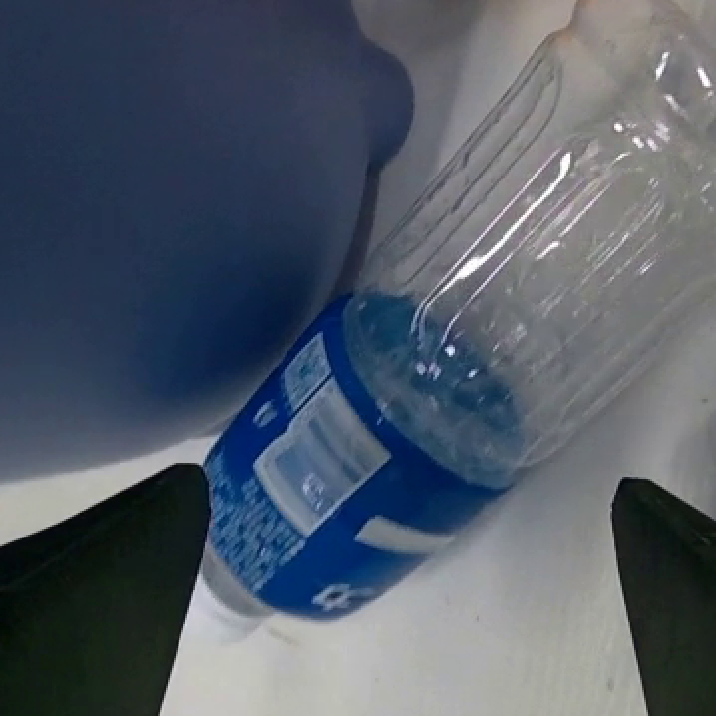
* **gap fingertips the blue-labelled bottle at (x=635, y=180):** 0.102 metres
